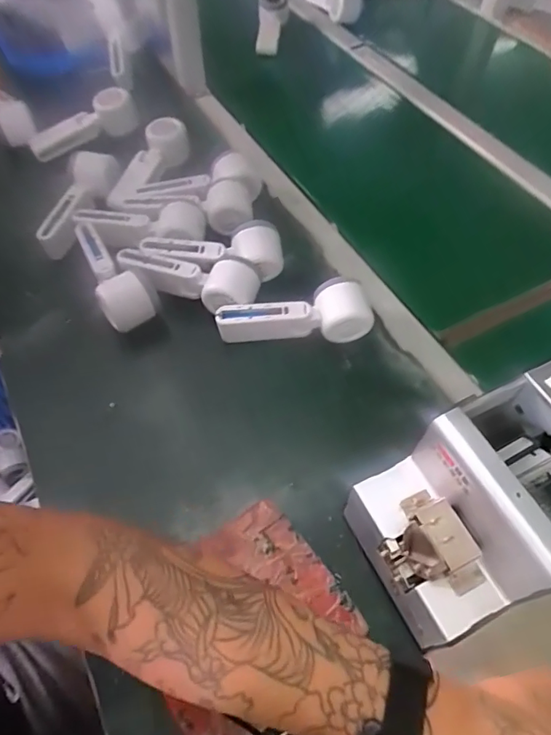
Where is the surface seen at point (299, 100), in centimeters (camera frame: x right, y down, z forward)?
(5.4, -60.3, 110.6)

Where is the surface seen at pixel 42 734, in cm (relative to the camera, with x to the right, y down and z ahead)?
(-21.3, 33.5, 44.7)

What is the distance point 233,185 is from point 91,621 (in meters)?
0.53

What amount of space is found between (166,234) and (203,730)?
49.2cm

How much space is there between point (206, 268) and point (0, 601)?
401mm

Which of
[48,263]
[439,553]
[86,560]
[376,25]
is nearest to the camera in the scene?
[86,560]

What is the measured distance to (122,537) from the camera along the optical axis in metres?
0.30

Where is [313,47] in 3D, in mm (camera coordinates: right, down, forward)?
(72, -601, 920)

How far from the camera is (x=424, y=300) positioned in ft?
3.65

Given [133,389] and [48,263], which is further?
[48,263]

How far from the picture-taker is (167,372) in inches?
22.52

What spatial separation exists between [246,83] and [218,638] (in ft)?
3.27

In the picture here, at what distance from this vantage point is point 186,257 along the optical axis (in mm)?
578

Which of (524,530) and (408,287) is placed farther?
(408,287)

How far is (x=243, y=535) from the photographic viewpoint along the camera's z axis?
0.41 m

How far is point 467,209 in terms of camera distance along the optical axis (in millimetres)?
1010

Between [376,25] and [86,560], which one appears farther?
[376,25]

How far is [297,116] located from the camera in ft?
3.79

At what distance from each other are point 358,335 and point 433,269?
2.007 ft

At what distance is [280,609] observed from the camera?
0.961 feet

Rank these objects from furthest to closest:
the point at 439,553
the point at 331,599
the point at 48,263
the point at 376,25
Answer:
the point at 376,25 > the point at 48,263 > the point at 331,599 > the point at 439,553

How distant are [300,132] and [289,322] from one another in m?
0.85

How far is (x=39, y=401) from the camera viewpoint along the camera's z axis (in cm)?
54.8
